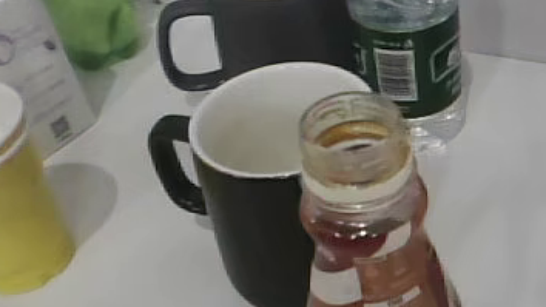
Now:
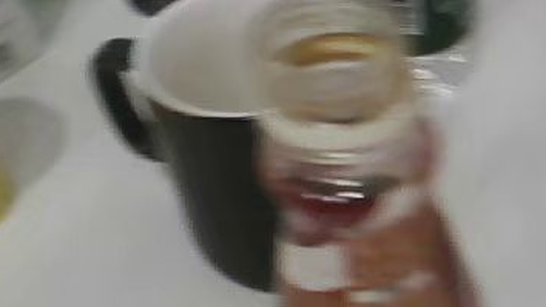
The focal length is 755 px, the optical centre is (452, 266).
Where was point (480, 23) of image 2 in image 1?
[468, 86]
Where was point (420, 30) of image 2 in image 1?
[418, 97]
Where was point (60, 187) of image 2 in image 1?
[115, 235]
